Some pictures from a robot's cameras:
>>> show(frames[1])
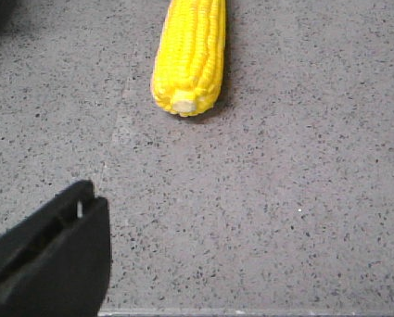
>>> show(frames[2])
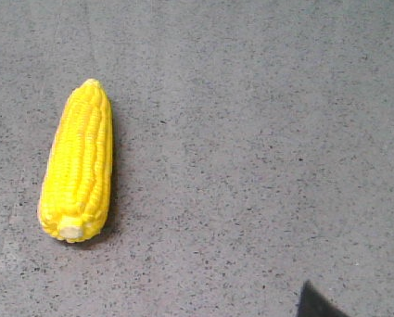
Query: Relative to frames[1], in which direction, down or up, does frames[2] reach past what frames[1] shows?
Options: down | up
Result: up
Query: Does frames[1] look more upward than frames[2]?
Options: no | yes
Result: no
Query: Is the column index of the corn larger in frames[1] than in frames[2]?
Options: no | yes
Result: yes
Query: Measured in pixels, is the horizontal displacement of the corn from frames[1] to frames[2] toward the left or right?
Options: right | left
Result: left
